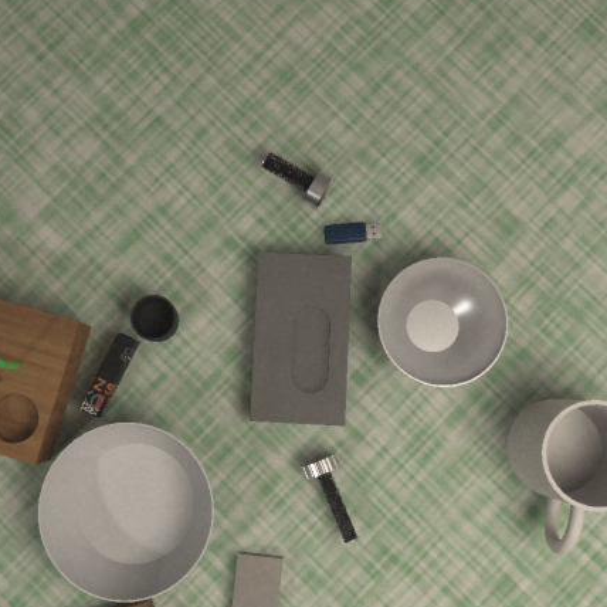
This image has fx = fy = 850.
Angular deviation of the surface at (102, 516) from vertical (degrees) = 90 deg
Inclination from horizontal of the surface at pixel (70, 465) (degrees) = 69 deg
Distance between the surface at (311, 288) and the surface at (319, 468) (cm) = 13.7 centimeters
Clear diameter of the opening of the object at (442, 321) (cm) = 9.5 centimeters
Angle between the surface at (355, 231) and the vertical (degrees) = 89 deg
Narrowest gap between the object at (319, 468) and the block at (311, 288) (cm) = 2.1 centimeters
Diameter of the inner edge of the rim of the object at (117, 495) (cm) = 12.5 centimeters
